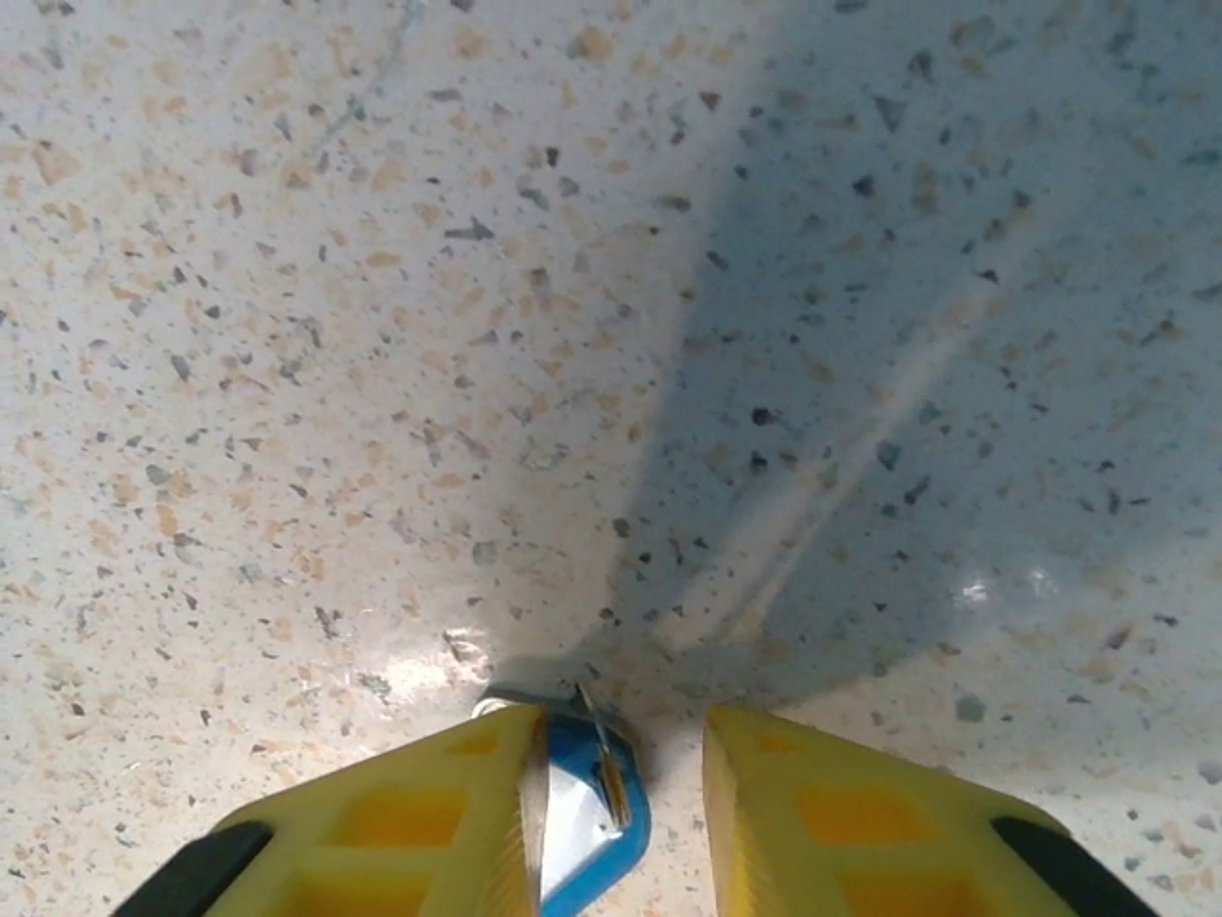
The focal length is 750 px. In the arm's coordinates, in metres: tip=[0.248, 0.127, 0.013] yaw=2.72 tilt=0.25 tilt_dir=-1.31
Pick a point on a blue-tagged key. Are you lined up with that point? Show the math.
Blue-tagged key: at (583, 824)
Where the gripper would land: (630, 723)
Error right in the image ≈ -0.006 m
Error up in the image ≈ -0.015 m
Image right, in the arm's axes = (cos(yaw), sin(yaw)) = (cos(2.72), sin(2.72)) = (-0.912, 0.409)
Image up, in the arm's axes = (-sin(yaw), cos(yaw)) = (-0.409, -0.912)
Move = error right × image right + error up × image up = -0.006 × (-0.912, 0.409) + (-0.015) × (-0.409, -0.912) = (0.012, 0.011) m
Target = tip + move = (0.248, 0.127) + (0.012, 0.011) = (0.260, 0.138) m
Distance to move = √(0.012² + 0.011²) = 0.016 m
Lined up (within 0.02 m)? 0.016 < 0.02, so yes
